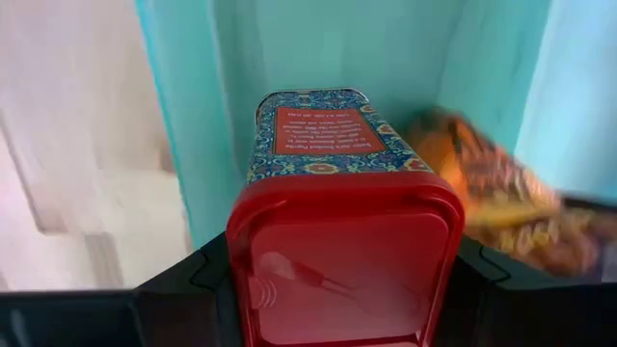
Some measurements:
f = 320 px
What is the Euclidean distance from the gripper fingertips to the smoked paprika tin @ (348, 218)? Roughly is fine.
About 5 cm straight-line.
